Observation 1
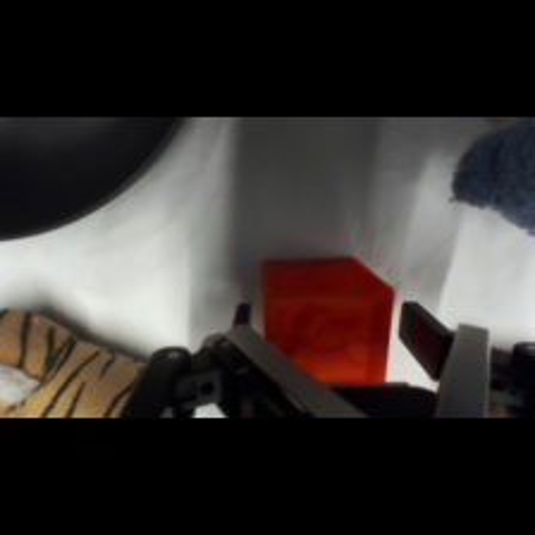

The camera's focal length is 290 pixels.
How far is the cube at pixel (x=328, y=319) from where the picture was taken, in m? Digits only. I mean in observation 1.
0.126
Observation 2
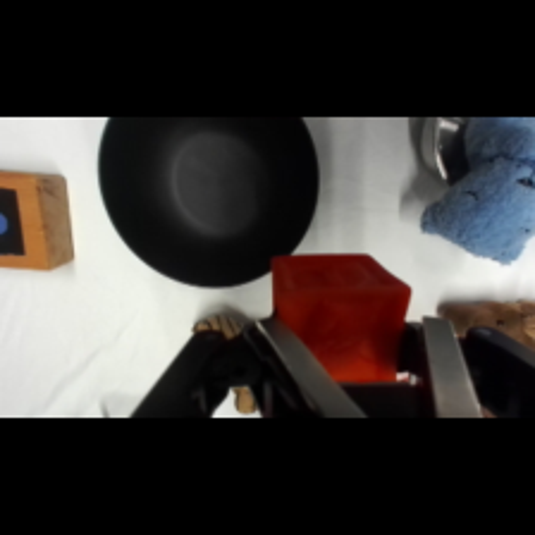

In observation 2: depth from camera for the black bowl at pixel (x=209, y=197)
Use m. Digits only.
0.293
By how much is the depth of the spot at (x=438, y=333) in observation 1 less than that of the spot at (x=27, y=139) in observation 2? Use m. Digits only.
0.159
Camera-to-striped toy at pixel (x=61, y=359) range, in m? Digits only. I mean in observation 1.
0.147
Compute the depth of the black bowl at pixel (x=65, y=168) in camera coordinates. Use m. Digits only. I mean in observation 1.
0.136
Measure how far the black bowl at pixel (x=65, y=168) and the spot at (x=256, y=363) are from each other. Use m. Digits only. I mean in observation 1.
0.129
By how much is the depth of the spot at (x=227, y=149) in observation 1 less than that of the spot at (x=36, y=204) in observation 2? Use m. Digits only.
0.109
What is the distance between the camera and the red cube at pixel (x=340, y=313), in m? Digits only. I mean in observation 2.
0.119
